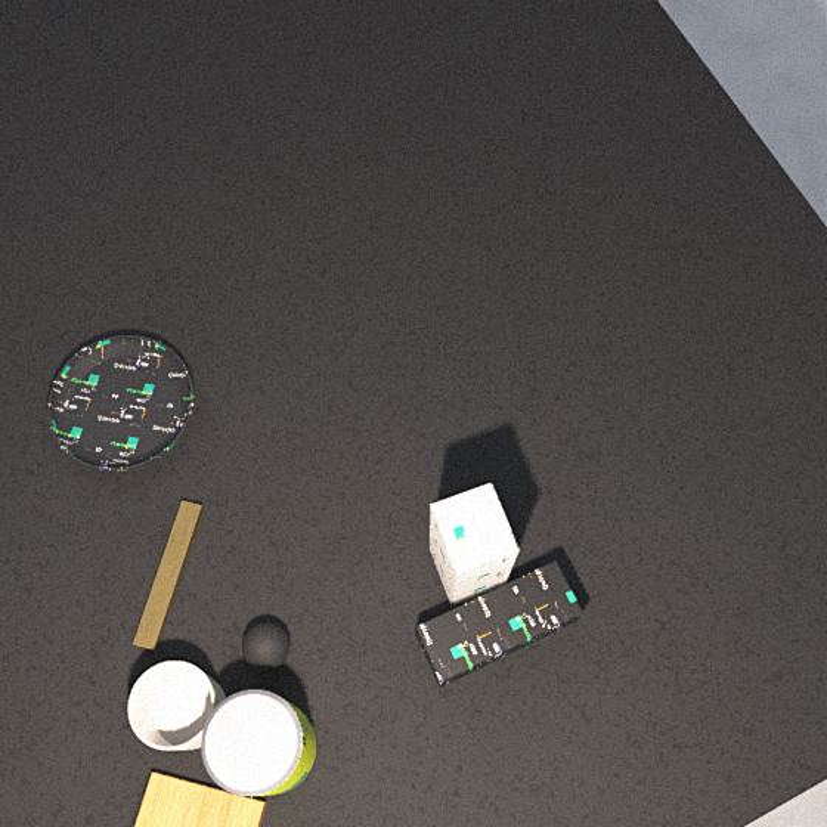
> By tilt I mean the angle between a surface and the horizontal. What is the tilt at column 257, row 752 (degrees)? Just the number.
0
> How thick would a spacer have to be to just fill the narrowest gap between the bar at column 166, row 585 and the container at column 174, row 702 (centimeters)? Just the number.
2.9
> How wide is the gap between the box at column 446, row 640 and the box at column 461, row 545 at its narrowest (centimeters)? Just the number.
0.4
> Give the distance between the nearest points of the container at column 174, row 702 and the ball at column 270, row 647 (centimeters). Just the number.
3.0
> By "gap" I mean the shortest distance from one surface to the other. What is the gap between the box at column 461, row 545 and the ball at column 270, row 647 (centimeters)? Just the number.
13.9
